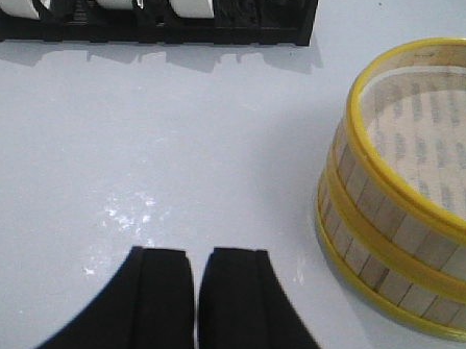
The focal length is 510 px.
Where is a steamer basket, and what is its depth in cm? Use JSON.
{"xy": [422, 256], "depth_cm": 35.0}
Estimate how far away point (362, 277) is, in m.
0.41
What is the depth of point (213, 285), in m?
0.10
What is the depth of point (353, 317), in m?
0.41
